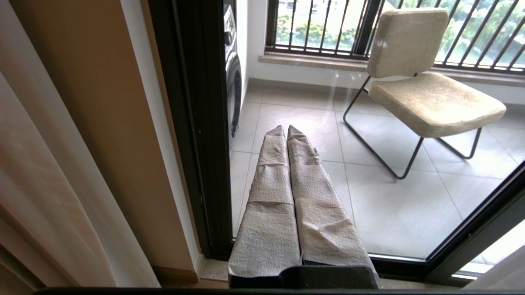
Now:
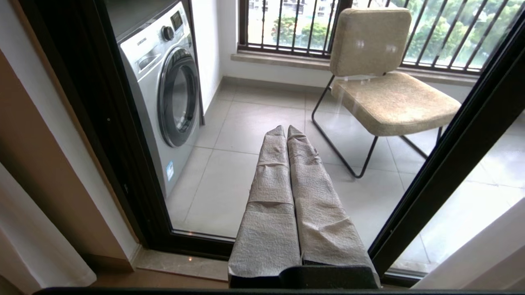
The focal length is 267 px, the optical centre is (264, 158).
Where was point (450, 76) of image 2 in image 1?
[477, 75]
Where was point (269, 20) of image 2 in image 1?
[298, 22]
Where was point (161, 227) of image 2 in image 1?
[223, 236]
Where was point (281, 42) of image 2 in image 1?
[308, 43]
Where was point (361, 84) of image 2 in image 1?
[398, 85]
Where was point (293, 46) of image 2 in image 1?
[321, 47]
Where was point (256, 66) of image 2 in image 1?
[284, 68]
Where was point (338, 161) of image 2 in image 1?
[376, 162]
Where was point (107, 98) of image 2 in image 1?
[204, 108]
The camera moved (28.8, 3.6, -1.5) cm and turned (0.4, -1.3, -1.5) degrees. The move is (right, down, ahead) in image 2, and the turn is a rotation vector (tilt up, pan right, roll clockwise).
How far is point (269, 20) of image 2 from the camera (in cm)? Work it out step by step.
Match in image 1: (298, 22)
Lens distortion: small
Corrected for the turn = (298, 22) rotated by (-0.4, 1.3, 1.5) degrees = (308, 25)
Shift in x = 308 − 269 = 39 px
Pixels from centre = 308 − 264 = 44 px
Depth = (focal length × move right − pixels from centre × move ahead) ÷ shift = (267 × 28.8 − 44 × (-1.5)) ÷ 39 = (7689.6 − (-66)) ÷ 39 = 7755.6 ÷ 39 = 198.9 cm
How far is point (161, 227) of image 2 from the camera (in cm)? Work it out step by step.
Match in image 1: (223, 236)
Lens distortion: small
Corrected for the turn = (223, 236) rotated by (-0.4, 1.3, 1.5) degrees = (227, 237)
Shift in x = 227 − 161 = 66 px
Pixels from centre = 227 − 264 = -37 px
Depth = (focal length × move right − pixels from centre × move ahead) ÷ shift = (267 × 28.8 − (-37) × (-1.5)) ÷ 66 = (7689.6 − 55.5) ÷ 66 = 7634.1 ÷ 66 = 115.7 cm
